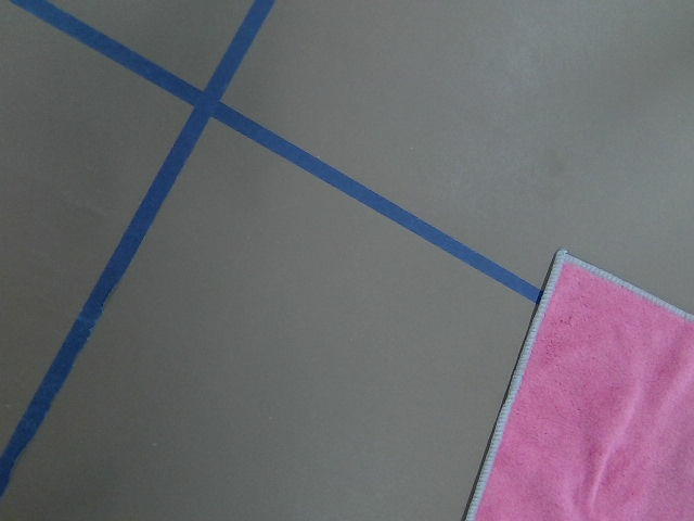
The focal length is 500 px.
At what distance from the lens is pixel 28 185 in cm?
26.6

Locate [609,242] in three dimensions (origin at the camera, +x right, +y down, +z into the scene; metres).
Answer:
(0.195, -0.015, 0.374)

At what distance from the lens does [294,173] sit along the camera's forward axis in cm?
30.6

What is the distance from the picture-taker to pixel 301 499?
31.3 cm

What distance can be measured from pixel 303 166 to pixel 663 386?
32.5 cm

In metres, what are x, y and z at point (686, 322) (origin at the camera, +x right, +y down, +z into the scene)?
(0.268, 0.048, 0.396)

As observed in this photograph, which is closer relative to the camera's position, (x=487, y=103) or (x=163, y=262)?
(x=163, y=262)

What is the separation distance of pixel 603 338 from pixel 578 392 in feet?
0.146

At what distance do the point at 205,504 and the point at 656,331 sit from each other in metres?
0.347

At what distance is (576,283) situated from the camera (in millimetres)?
366

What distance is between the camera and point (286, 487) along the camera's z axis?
0.310 meters

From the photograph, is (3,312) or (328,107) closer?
(3,312)

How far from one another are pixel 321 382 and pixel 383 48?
215mm

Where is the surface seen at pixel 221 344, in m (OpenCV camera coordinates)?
(-0.074, 0.048, 0.296)

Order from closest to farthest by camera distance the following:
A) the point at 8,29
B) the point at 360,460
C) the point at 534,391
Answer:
the point at 8,29 < the point at 360,460 < the point at 534,391

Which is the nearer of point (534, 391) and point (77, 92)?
point (77, 92)

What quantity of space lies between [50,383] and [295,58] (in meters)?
0.231

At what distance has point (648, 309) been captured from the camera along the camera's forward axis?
385mm

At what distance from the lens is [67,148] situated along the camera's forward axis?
271 mm

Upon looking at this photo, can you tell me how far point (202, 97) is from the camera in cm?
29.0

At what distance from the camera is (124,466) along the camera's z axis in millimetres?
283

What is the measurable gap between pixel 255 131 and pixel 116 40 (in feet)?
0.289

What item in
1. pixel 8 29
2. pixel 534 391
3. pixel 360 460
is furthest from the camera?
pixel 534 391
